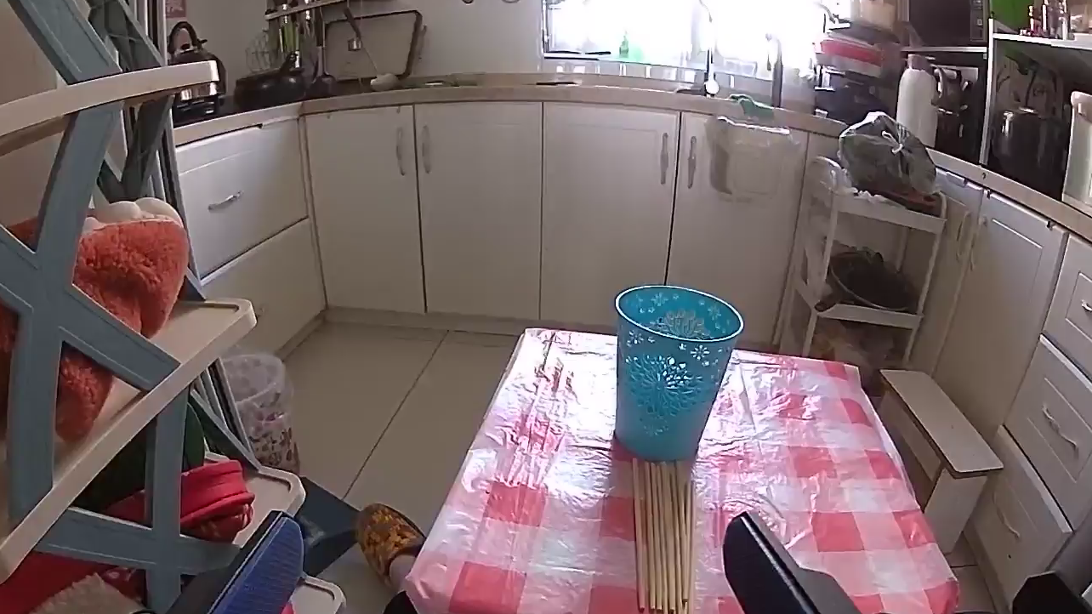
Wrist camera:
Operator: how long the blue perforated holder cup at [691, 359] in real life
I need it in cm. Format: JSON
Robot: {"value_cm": 19.3}
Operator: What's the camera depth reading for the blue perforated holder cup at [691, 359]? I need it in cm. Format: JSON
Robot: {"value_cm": 47.2}
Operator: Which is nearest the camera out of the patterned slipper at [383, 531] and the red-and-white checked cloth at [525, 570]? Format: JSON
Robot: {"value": "red-and-white checked cloth"}
